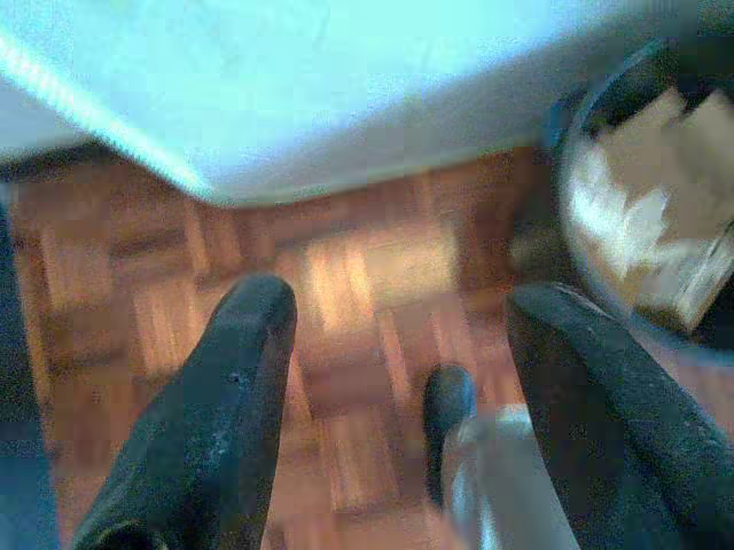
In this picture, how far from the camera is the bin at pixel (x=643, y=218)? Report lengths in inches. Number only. 20.9
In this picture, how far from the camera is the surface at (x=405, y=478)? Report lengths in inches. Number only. 25.3
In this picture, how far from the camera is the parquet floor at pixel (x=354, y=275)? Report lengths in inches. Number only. 26.7
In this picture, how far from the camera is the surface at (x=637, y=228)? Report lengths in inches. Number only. 21.0
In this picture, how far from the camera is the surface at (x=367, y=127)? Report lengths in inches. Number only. 21.6
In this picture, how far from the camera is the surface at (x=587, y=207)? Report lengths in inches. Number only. 20.8
